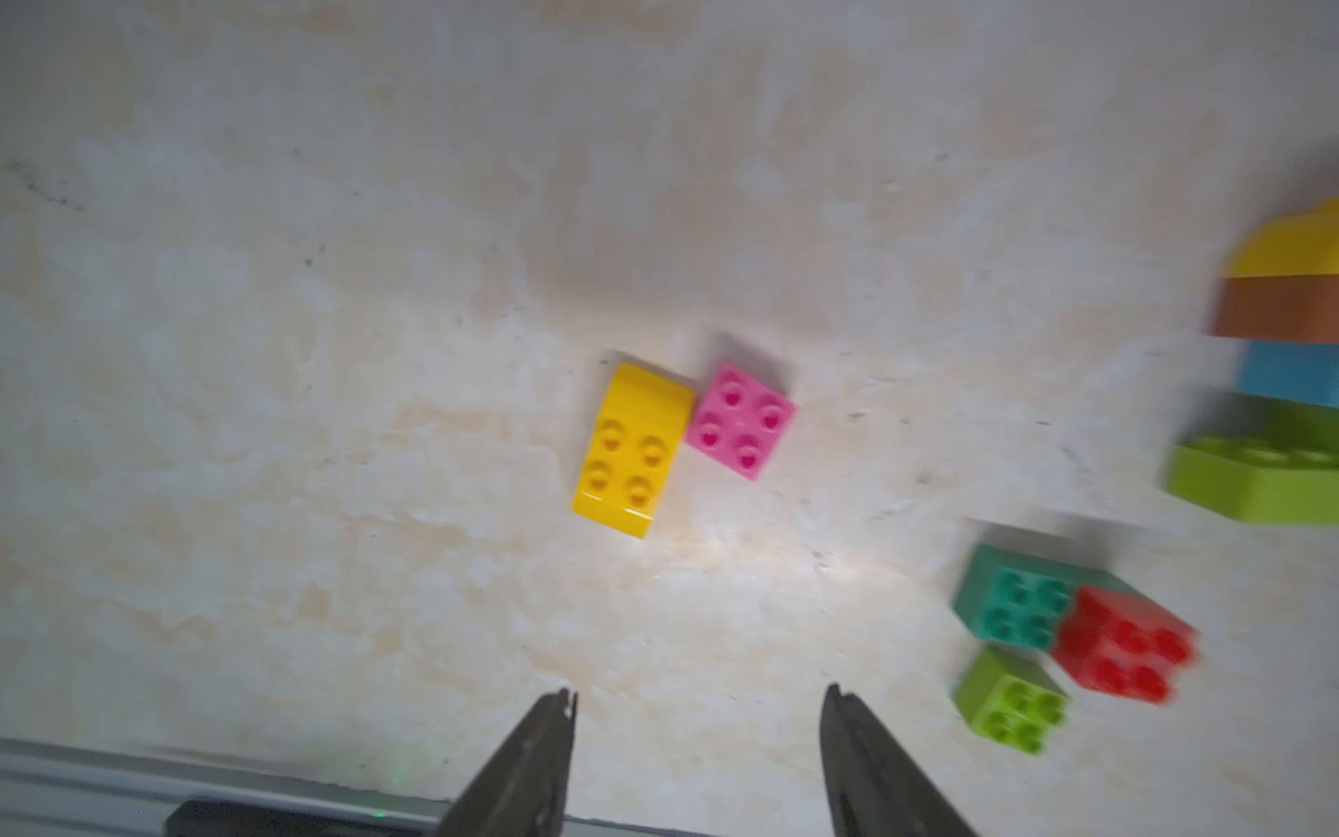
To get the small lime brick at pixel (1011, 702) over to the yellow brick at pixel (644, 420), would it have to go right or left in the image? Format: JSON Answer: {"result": "left"}
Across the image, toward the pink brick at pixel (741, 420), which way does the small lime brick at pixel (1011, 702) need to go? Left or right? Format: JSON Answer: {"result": "left"}
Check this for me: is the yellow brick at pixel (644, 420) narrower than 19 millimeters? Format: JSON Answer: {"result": false}
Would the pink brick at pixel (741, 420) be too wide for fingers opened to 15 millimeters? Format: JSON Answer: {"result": true}
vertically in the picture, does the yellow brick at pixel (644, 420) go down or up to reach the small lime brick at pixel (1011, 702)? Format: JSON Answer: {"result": "down"}
